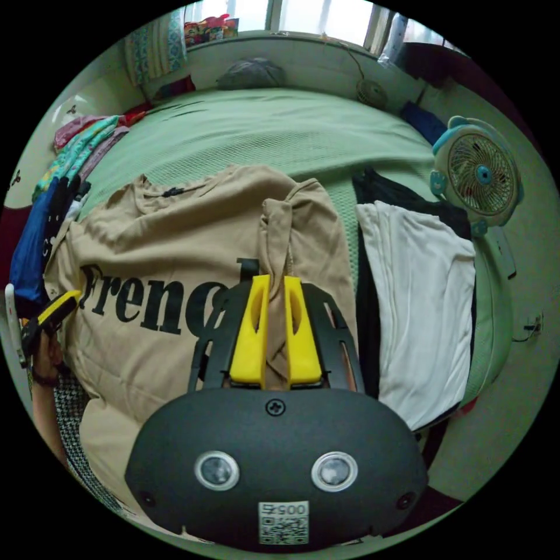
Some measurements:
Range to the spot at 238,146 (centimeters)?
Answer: 31.2cm
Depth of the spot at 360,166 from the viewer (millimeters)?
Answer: 276mm
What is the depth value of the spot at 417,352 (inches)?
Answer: 6.7in
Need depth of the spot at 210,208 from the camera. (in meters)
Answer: 0.241m
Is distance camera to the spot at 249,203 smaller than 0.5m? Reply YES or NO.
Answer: YES
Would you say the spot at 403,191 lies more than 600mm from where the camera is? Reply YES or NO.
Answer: NO
